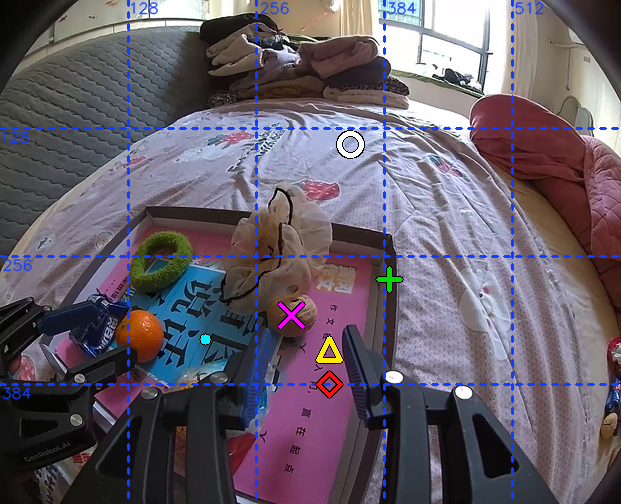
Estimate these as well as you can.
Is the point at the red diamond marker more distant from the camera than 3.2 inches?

Yes

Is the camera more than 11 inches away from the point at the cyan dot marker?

No

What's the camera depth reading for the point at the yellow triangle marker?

6.3 inches

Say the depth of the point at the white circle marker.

16.1 inches

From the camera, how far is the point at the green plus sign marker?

7.2 inches

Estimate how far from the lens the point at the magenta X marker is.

6.0 inches

